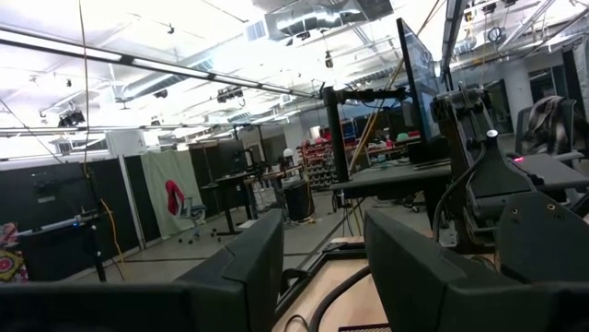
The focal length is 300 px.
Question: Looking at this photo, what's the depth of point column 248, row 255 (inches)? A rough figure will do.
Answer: 3in

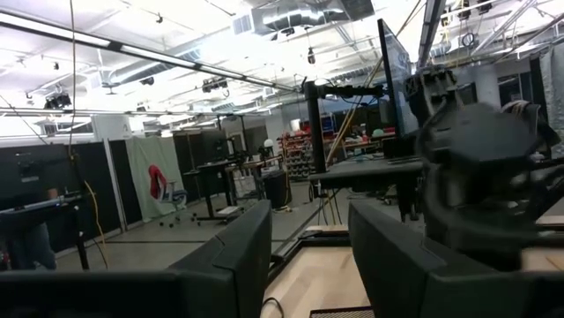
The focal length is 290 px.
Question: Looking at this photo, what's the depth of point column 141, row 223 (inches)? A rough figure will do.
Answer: 179in

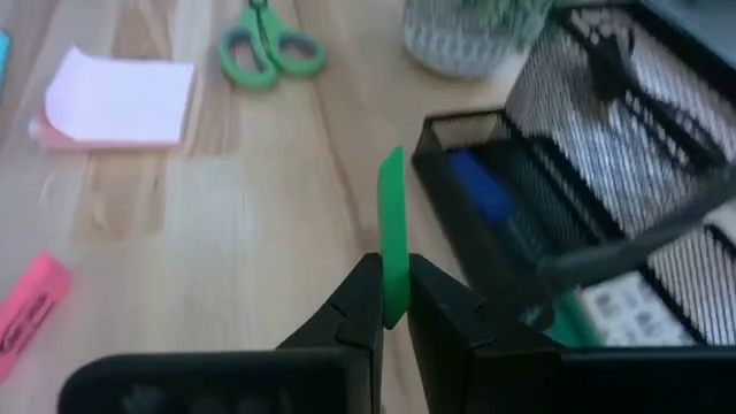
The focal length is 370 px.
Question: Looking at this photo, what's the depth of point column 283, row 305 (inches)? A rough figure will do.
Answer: 7in

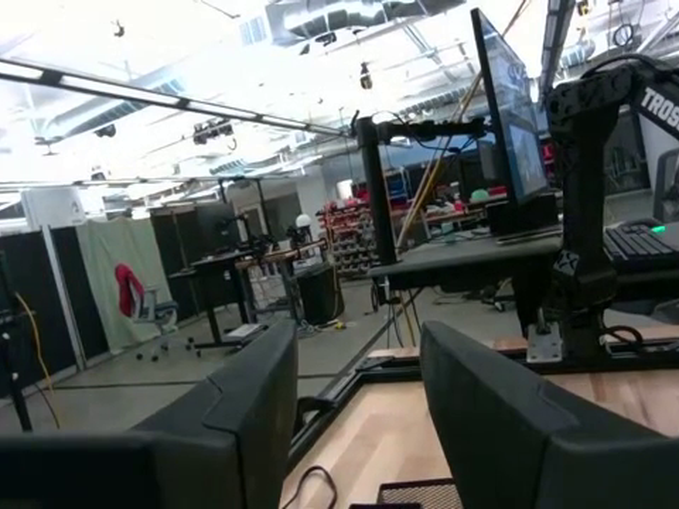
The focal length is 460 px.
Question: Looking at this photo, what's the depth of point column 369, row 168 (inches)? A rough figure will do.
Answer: 46in

